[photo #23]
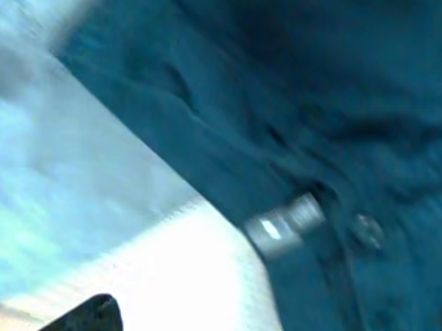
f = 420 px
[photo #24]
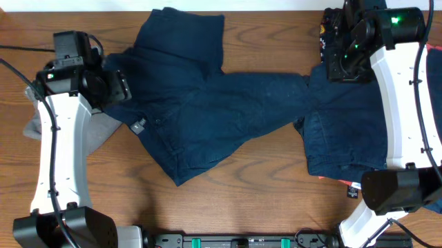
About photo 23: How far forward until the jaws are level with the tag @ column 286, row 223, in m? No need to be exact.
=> 0.17 m
